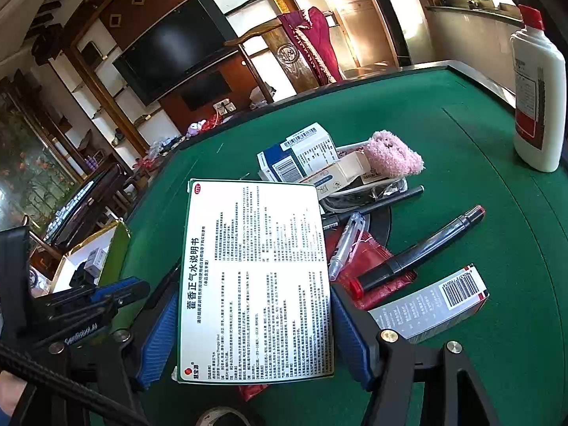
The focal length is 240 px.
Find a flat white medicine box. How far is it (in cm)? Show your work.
Location: (256, 278)
Opposite edges: (180, 281), (329, 283)
Apparent size = sqrt((329 - 180)^2 + (283 - 281)^2) = 149 px
Actual size: about 6.8 cm
Distance from the camera = focal length * actual size / apparent size = 240 * 6.8 / 149 = 11.0 cm
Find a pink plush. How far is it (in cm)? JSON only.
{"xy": [394, 157], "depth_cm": 18.0}
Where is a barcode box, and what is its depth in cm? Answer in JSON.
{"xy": [435, 303], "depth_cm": 11.1}
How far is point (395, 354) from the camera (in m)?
0.062
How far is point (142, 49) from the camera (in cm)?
168.8
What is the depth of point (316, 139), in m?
0.218
